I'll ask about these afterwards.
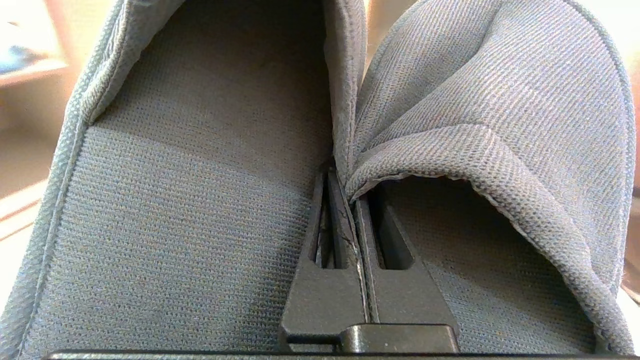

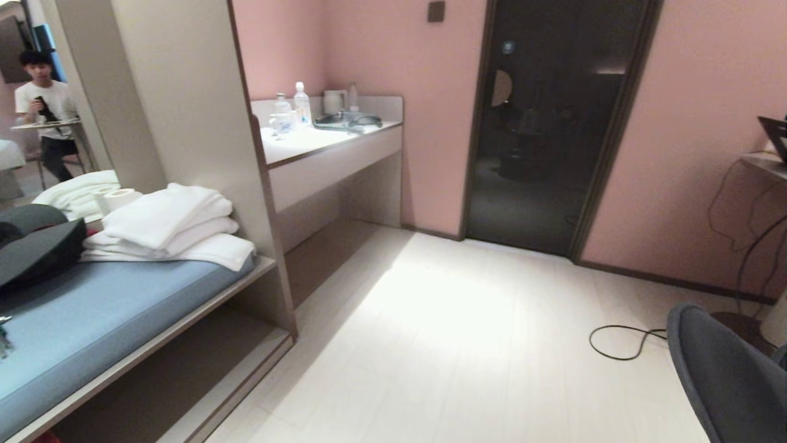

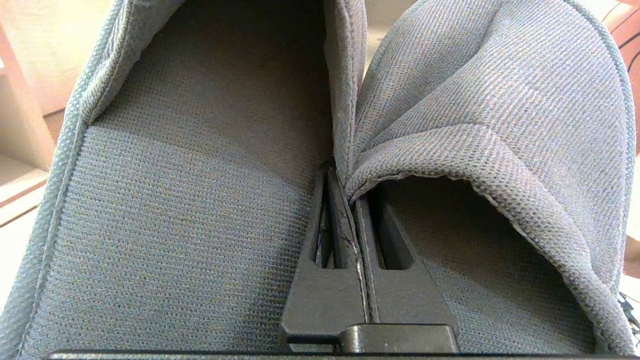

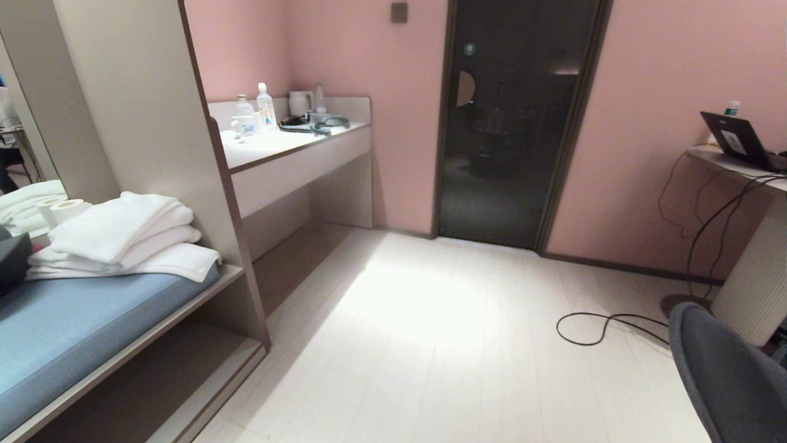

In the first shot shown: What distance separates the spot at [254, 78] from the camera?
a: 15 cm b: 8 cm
a: 15 cm

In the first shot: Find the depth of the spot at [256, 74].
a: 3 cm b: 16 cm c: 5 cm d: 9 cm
b: 16 cm

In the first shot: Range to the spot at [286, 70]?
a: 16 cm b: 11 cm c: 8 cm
a: 16 cm

